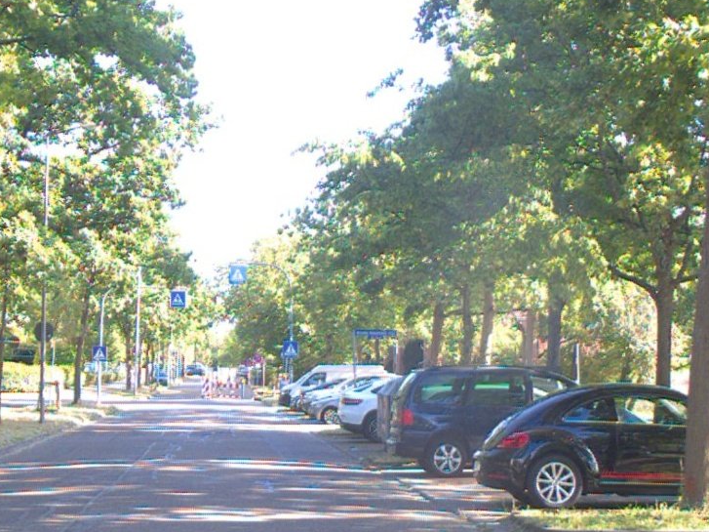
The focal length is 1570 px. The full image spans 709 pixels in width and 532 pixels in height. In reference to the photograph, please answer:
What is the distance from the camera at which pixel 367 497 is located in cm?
2059

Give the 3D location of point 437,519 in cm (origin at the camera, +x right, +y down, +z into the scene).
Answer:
(92, 267, 1736)

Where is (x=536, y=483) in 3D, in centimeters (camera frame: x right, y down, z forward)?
(218, 249, 1897)

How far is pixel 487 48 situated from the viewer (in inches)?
1386

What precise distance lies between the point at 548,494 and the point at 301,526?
13.1 feet

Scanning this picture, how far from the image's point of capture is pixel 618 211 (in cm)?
3527

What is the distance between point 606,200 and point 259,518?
19.8 m

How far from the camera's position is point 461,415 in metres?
25.7

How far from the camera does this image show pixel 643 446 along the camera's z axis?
18.9 metres

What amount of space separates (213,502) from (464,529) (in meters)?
3.90

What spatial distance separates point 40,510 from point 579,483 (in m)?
6.43

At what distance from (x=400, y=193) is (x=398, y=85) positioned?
2885 mm

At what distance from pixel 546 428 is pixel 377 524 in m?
3.28

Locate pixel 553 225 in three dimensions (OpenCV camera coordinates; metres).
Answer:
(3.77, -0.73, 30.31)

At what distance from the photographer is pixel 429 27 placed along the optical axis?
2047cm

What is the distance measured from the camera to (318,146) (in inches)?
1176

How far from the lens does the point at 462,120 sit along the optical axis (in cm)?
3158

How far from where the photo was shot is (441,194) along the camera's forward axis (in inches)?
1248
